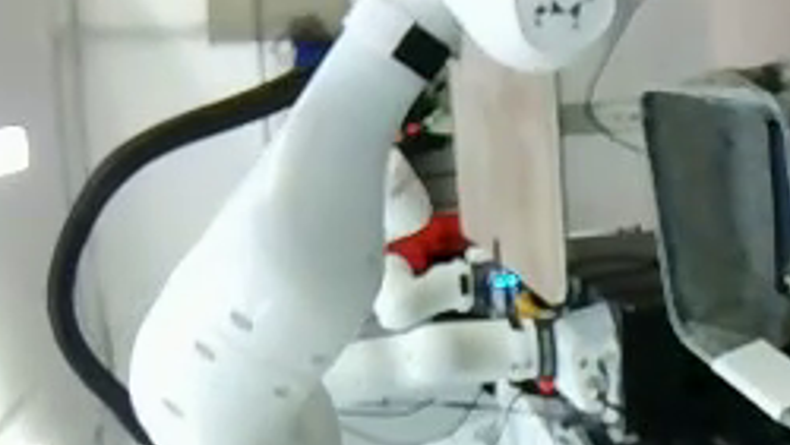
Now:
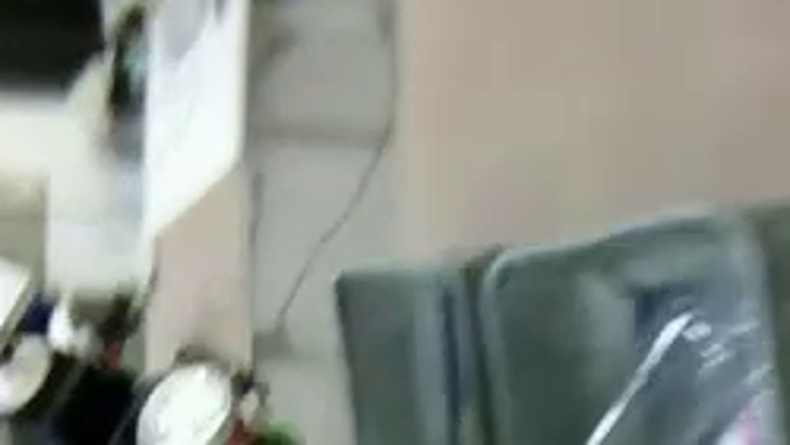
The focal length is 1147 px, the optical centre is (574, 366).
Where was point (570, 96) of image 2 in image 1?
out of view
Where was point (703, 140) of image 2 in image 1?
out of view
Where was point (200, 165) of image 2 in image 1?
out of view
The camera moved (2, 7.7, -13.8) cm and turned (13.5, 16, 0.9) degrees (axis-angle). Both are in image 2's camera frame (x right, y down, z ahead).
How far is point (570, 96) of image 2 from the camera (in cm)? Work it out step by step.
In image 1: out of view, so can't triangulate
Depth ≈ 84.9 cm
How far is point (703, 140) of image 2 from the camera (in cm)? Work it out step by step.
In image 1: out of view, so can't triangulate
Depth ≈ 69.4 cm
